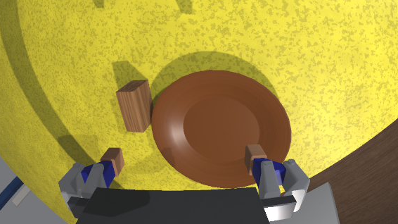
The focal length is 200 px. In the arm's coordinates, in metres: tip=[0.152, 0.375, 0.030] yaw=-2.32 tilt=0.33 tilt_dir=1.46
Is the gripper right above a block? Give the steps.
Block: at (135, 104)
Where the gripper would land: (215, 86)
Error right in the picture: about -0.093 m
Error up in the picture: about -0.019 m
Picture right, in the arm's axes = (cos(yaw), sin(yaw)) = (cos(-2.32), sin(-2.32)) = (-0.681, -0.732)
Picture up, in the arm's axes = (-sin(yaw), cos(yaw)) = (0.732, -0.681)
Move = error right * picture right + error up * picture up = -0.093 * (-0.681, -0.732) + (-0.019) * (0.732, -0.681) = (0.049, 0.081) m
Target = tip + move = (0.152, 0.375) + (0.049, 0.081) = (0.201, 0.456) m
Distance to move = sqrt(0.049^2 + 0.081^2) = 0.095 m
Lined up (within 0.02 m)? 0.095 >= 0.02, so no
